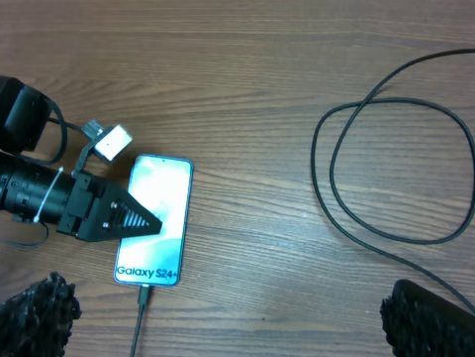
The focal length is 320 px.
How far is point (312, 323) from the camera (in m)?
0.359
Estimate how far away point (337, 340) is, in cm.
35.1
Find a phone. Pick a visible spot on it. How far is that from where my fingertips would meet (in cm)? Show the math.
Where the fingertips would meet: at (234, 295), depth ≈ 9.5 cm
Phone: at (160, 182), depth ≈ 42.0 cm
Forward = object depth - fingertip depth = 42.0 - 9.5 = 32.5 cm
Right of the fingertips ≈ -9.7 cm
Down from the fingertips ≈ -2.7 cm
Distance = √(forward² + right² + down²) = √(32.5² + (-9.7)² + (-2.7)²) = 34.0 cm
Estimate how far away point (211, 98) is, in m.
0.455
